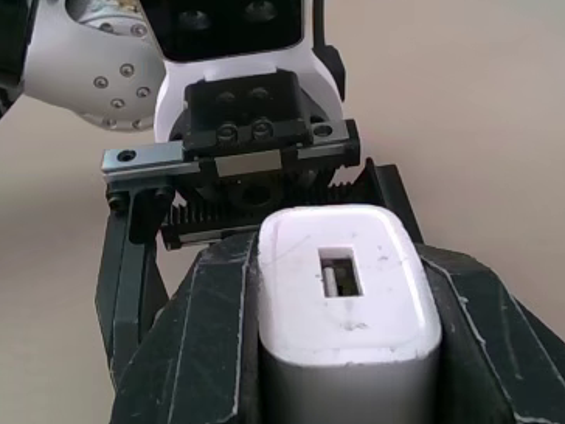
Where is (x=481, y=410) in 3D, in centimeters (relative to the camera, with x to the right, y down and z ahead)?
(2.1, 2.1, 6.4)

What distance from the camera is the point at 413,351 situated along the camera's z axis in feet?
0.23

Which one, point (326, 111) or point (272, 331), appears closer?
point (272, 331)

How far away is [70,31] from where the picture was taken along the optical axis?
0.735 ft

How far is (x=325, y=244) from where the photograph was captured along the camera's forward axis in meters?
0.09

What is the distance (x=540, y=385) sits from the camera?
0.06 metres

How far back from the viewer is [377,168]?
0.20m

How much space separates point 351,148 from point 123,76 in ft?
0.35

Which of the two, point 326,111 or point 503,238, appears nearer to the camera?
point 326,111

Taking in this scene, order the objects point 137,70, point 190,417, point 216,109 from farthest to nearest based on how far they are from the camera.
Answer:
point 137,70, point 216,109, point 190,417

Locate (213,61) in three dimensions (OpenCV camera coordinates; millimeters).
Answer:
(-19, -42, 171)

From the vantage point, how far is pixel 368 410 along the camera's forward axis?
0.07 meters

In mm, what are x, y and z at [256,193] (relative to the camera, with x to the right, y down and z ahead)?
(-7, -6, 180)

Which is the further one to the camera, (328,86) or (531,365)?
(328,86)

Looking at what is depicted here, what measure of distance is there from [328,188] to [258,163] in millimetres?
28

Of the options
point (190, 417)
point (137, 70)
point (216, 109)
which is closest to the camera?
point (190, 417)

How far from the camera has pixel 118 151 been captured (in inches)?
6.99

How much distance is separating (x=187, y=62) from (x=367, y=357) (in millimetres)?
121

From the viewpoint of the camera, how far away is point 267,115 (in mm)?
167

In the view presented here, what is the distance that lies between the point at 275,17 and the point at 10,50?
0.12m

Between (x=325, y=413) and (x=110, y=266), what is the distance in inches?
4.15

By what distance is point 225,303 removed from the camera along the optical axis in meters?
0.07
